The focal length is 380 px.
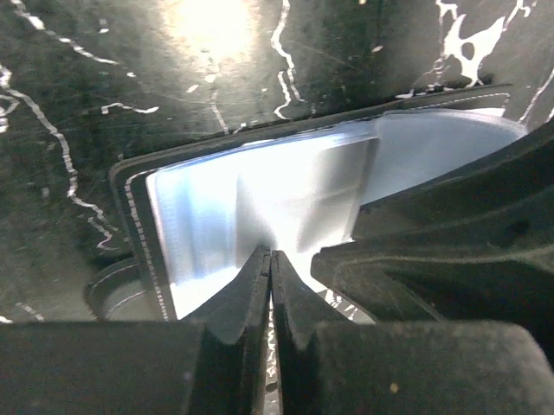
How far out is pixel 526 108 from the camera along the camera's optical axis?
179 millimetres

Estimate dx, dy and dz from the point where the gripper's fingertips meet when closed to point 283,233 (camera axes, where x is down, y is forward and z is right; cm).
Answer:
(-0.9, 0.0, 0.6)

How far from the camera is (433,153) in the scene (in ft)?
0.49

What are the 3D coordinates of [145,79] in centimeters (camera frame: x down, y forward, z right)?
(-3.2, 9.2, -3.2)

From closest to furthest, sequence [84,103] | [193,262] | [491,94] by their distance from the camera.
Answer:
[84,103] → [193,262] → [491,94]

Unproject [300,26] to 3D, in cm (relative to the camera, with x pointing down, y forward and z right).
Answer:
(-4.9, 10.1, 0.6)

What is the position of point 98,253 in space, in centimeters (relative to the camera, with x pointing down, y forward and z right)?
(1.5, 12.1, -5.8)

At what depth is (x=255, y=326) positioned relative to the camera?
7.9 centimetres

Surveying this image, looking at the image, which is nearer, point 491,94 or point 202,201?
point 202,201

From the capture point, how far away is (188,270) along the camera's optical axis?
13.9 cm

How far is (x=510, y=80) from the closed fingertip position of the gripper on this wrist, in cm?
12.7

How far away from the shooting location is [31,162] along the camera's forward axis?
0.304 feet

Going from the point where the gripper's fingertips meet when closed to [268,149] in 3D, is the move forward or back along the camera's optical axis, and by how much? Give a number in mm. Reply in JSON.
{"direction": "back", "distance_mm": 29}

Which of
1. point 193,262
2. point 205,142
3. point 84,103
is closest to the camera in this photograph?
point 84,103

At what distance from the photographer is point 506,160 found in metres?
0.11

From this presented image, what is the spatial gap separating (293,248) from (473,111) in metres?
0.10

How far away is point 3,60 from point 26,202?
3.8 cm

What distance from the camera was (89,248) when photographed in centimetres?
11.8

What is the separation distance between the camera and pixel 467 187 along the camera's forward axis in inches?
4.90

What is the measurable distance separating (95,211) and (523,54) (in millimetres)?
171

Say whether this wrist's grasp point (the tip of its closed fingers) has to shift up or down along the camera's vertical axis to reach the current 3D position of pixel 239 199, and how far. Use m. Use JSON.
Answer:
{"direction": "up", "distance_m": 0.022}

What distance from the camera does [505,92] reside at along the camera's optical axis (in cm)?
16.3

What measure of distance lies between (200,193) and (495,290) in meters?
0.09

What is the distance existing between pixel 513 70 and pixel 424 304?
11.0 centimetres

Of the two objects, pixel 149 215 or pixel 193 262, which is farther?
pixel 193 262

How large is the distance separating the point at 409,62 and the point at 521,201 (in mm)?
62

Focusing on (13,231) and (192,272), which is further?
(192,272)
